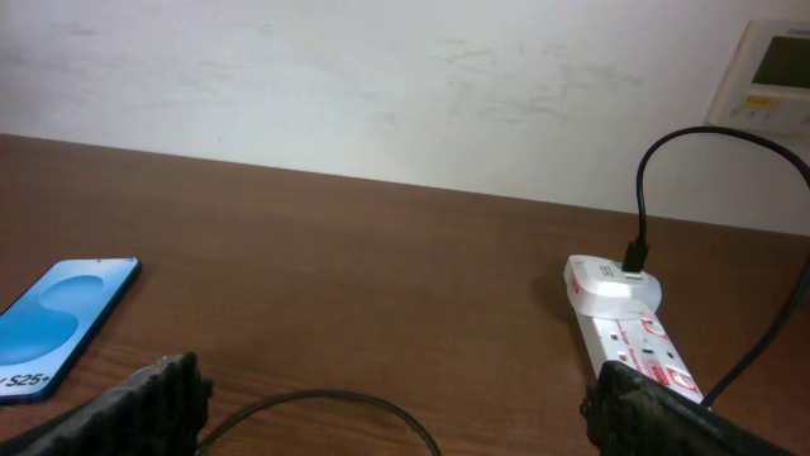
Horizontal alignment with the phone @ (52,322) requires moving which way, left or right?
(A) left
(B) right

(A)

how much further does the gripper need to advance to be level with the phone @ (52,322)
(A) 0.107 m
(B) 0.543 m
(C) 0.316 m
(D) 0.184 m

(D)

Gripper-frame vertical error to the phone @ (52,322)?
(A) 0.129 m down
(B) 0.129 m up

(A)

